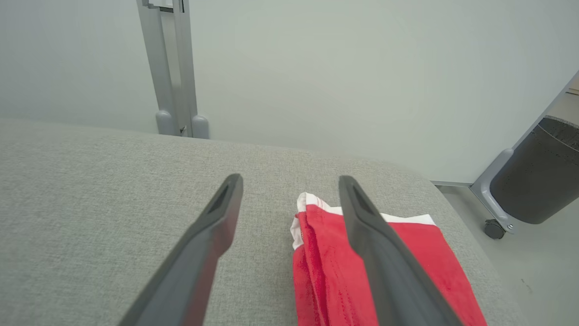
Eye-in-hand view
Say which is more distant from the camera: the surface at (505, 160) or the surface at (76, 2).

the surface at (505, 160)

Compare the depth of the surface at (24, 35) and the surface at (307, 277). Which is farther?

the surface at (24, 35)

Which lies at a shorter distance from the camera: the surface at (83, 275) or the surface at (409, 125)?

the surface at (83, 275)

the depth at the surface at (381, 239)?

7.7 centimetres

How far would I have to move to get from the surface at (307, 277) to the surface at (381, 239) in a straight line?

11.2 centimetres

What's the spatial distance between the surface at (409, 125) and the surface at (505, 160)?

38.3 centimetres

